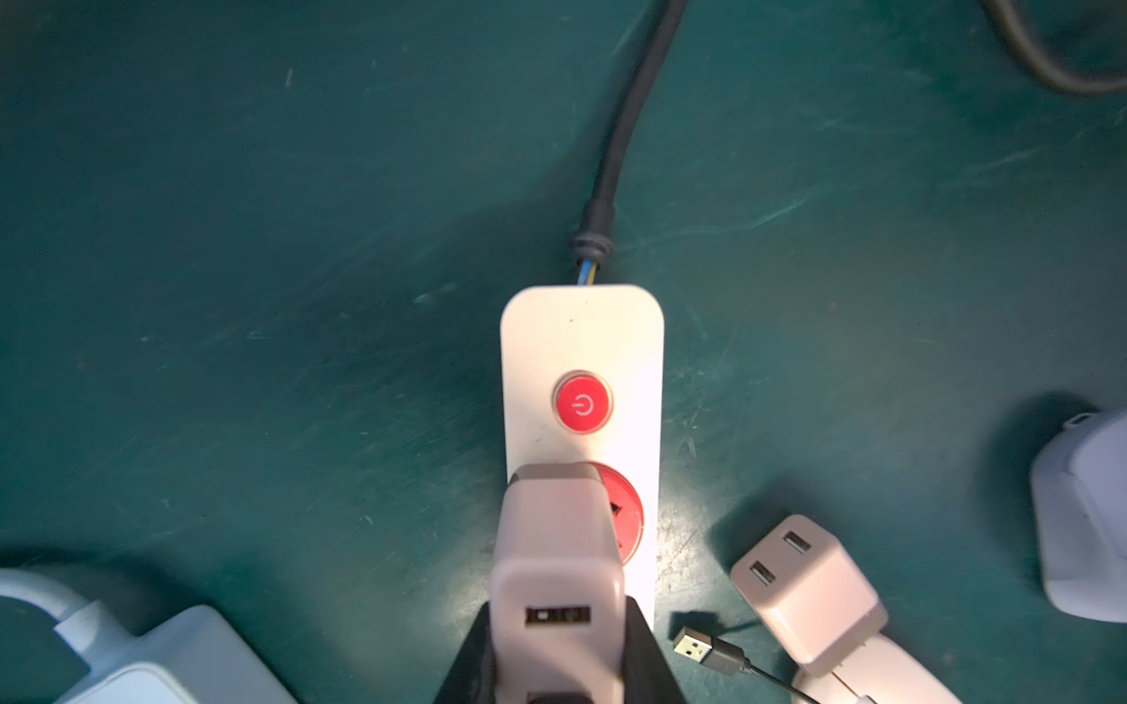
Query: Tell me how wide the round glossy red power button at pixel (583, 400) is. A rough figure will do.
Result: 14mm
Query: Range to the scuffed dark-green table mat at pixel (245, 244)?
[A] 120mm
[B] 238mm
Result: A
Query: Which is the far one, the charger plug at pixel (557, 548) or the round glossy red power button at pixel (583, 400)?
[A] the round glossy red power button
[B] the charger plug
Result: A
